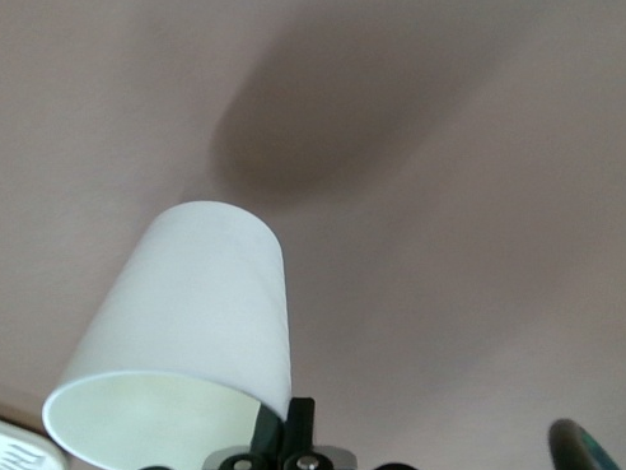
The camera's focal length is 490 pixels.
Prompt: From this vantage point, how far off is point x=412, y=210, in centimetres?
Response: 24.5

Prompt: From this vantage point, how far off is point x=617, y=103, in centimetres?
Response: 21.5

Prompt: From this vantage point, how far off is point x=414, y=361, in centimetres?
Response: 30.1

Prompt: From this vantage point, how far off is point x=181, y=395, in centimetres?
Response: 17.9

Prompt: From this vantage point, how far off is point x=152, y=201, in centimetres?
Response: 24.3

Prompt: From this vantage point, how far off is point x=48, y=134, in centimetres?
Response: 22.5

